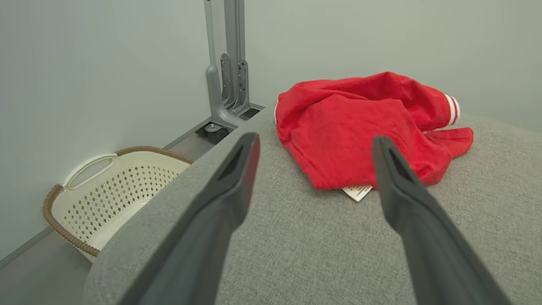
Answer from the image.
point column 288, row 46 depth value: 69.9 cm
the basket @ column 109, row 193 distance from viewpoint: 62.0 cm
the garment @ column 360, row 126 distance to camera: 27.3 cm
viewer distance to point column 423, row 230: 7.2 cm
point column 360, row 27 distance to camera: 60.9 cm
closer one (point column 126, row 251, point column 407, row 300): Point column 407, row 300
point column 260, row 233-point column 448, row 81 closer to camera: Point column 260, row 233
